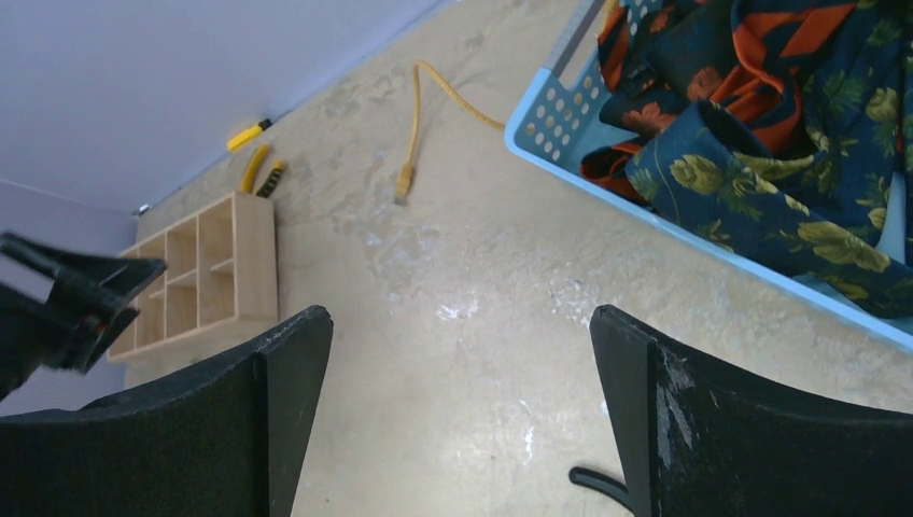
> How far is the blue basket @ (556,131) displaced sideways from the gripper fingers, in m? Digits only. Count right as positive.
+0.074
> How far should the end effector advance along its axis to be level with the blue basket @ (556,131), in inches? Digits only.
9.2
